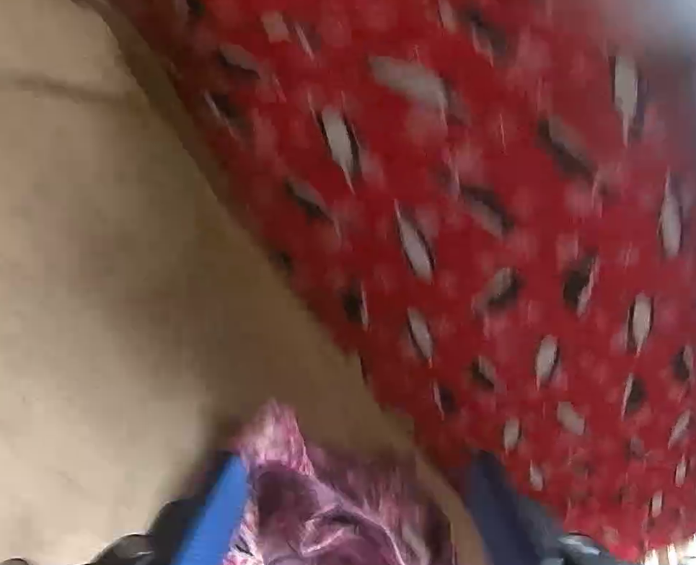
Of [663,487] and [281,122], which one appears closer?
[281,122]

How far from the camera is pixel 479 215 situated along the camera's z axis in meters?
0.21

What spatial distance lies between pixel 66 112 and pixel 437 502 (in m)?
0.41

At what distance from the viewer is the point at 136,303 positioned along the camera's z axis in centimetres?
20.7

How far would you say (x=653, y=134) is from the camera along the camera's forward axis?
5.98 inches

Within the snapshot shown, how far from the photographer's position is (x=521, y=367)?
273 millimetres

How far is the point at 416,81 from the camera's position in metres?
0.18

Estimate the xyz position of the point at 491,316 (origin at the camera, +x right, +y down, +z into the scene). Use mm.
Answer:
(85, 19, 253)

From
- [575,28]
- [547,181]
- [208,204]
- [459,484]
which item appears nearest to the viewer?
[575,28]

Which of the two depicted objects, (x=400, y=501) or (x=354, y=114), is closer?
(x=354, y=114)

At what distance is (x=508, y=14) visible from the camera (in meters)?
0.14

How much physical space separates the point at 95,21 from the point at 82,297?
16.8 cm

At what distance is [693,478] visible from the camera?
0.936 feet

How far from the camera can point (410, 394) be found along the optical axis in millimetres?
330

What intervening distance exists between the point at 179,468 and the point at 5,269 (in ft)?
0.43

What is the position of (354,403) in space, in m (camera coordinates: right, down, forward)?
(0.005, 0.089, 0.321)

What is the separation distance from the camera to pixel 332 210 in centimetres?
24.1

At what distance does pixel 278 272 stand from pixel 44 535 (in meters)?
0.21

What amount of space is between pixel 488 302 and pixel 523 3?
0.16 m

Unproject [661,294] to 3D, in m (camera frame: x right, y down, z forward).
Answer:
(0.169, 0.001, 0.198)

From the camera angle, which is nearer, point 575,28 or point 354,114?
point 575,28

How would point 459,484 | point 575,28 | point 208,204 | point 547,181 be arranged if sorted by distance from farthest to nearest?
point 459,484
point 208,204
point 547,181
point 575,28

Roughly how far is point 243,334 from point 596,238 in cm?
20.3
